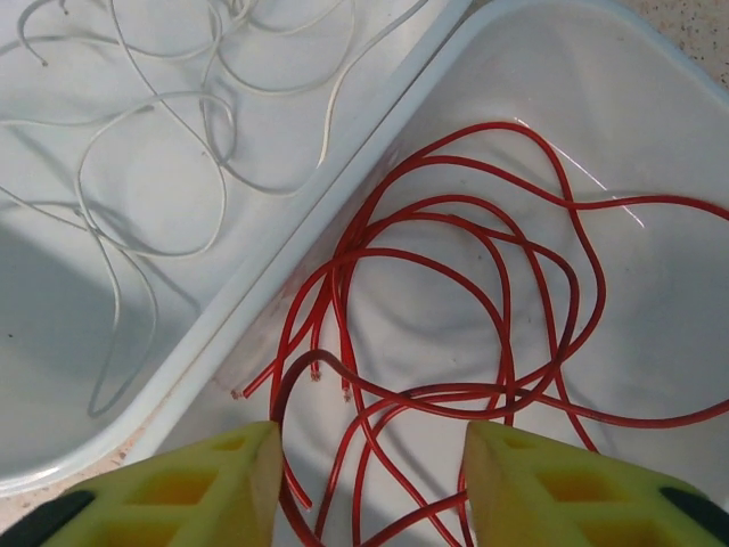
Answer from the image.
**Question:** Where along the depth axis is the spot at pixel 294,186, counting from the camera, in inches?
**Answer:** around 7.2in

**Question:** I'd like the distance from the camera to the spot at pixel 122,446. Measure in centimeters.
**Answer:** around 11.1cm

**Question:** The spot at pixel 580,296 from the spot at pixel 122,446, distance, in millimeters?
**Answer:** around 189mm

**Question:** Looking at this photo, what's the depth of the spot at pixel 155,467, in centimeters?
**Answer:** around 7.2cm

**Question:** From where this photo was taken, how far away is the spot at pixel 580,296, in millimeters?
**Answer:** around 205mm

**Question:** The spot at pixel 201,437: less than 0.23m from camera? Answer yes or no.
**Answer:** yes

